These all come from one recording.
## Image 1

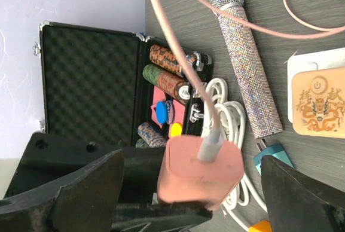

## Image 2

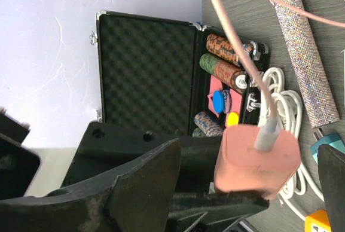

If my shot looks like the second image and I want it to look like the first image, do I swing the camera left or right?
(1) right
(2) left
(1) right

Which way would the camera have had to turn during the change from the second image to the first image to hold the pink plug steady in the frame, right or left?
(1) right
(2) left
(2) left

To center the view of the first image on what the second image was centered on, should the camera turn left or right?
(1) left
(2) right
(1) left

